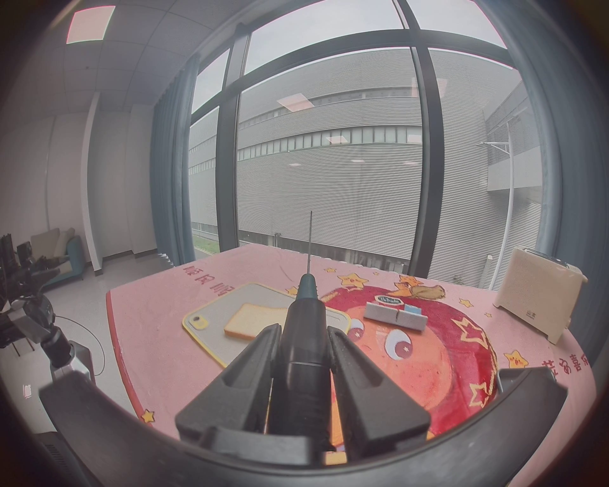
Point 313,146 is how far from the camera?
[A] 95.7 centimetres [B] 140.4 centimetres
Answer: A
How far off is point 192,346 from whoever took this picture?
[A] 42.4 centimetres [B] 20.5 centimetres [C] 9.9 centimetres
Answer: B
Range to point 441,222?
[A] 66.6 centimetres [B] 44.7 centimetres
Answer: A
camera to point 252,237 distance pls
[A] 142.3 centimetres [B] 336.7 centimetres [C] 218.9 centimetres [D] 92.5 centimetres
Answer: A
Can you see whether point 311,167 or point 422,165 is farther from the camera?
[A] point 311,167 [B] point 422,165
Answer: A
What is the depth value of point 441,274?
[A] 47.1 centimetres [B] 20.9 centimetres [C] 70.7 centimetres [D] 31.3 centimetres
Answer: C
